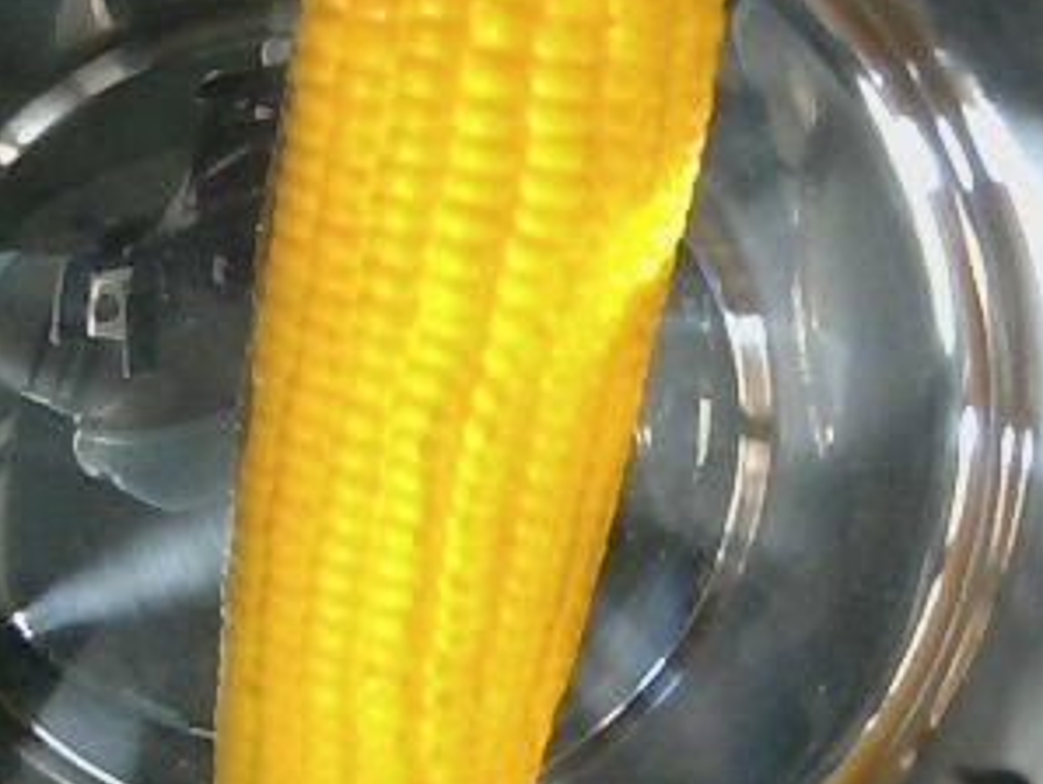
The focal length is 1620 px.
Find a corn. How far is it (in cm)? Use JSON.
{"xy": [512, 8], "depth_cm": 17.7}
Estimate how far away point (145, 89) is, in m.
0.23
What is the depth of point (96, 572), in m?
0.25
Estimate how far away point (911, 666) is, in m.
0.24
